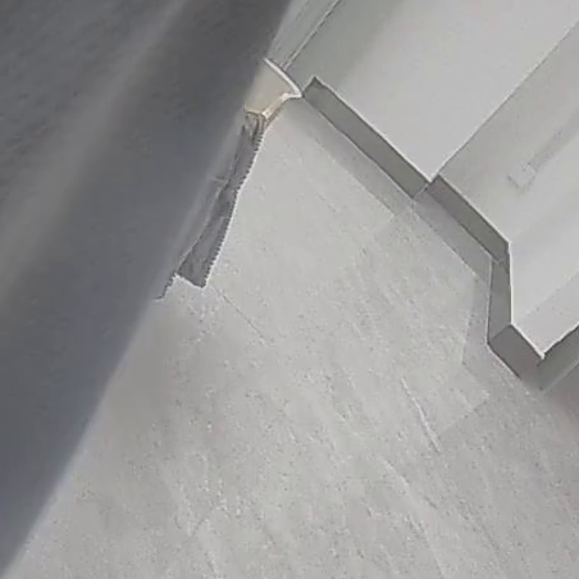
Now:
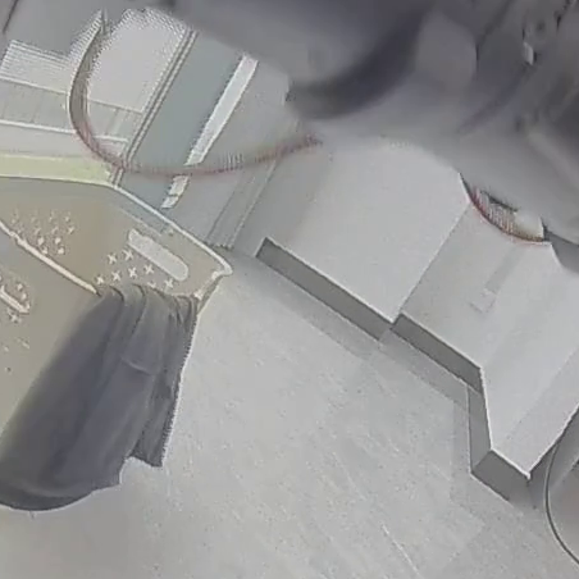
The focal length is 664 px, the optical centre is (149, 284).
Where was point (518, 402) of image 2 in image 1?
[544, 283]
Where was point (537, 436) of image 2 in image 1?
[559, 318]
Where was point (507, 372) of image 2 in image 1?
[537, 251]
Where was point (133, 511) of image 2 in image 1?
[170, 327]
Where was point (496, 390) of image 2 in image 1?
[523, 267]
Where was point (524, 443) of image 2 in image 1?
[544, 324]
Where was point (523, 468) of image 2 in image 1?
[539, 347]
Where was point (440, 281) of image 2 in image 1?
[484, 148]
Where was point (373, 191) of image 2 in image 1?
[436, 43]
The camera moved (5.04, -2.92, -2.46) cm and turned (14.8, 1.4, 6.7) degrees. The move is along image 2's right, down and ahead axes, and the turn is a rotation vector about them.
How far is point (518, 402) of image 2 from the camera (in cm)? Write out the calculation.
In image 1: (544, 283)
Lens distortion: too large to triangulate
Depth ≈ 172.2 cm
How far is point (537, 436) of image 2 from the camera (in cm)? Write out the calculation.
In image 1: (559, 318)
Lens distortion: too large to triangulate
Depth ≈ 160.7 cm
